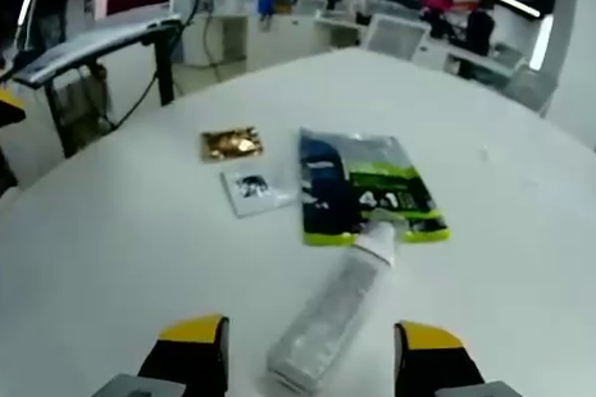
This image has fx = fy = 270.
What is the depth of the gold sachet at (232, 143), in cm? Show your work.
True size ≈ 6.1 cm
Opposite edges: (201, 148), (259, 140)
Size in pixels = √((259 - 201)² + (148 - 140)²) = 59 px
Distance = focal length · true size / size in pixels = 270 · 6.1 / 59 = 27.9 cm
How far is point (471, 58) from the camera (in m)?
1.735
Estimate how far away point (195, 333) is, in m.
0.084
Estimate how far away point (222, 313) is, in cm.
13.8
